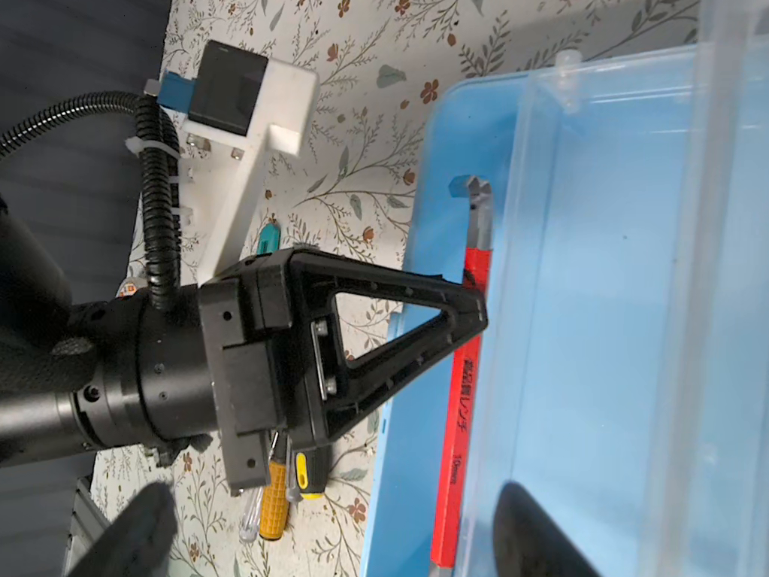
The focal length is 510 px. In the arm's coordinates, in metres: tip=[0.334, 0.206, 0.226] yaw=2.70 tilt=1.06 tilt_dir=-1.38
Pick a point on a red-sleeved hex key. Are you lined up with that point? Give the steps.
Red-sleeved hex key: at (461, 408)
Spot straight below the gripper: (659, 440)
Gap right in the image: about -0.050 m
Gap up in the image: about 0.015 m
Image right, in the arm's axes = (cos(yaw), sin(yaw)) = (cos(2.70), sin(2.70)) = (-0.904, 0.427)
Image up, in the arm's axes = (-sin(yaw), cos(yaw)) = (-0.427, -0.904)
Move = gap right * image right + gap up * image up = -0.050 * (-0.904, 0.427) + 0.015 * (-0.427, -0.904) = (0.039, -0.035) m
New position = tip + move = (0.334, 0.206) + (0.039, -0.035) = (0.373, 0.171) m
Length of the move = sqrt(0.039^2 + (-0.035)^2) = 0.052 m
Lined up (within 0.02 m)? 0.052 >= 0.02, so no
